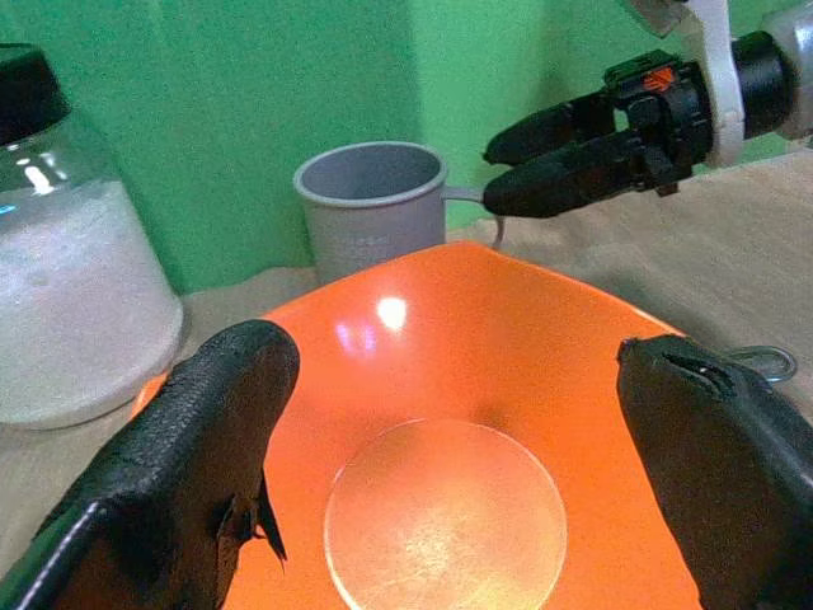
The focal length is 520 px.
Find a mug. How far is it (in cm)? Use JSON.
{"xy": [379, 228], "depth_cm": 25.2}
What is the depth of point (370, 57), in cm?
30.3
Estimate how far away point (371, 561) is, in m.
0.188
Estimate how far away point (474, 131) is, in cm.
34.4
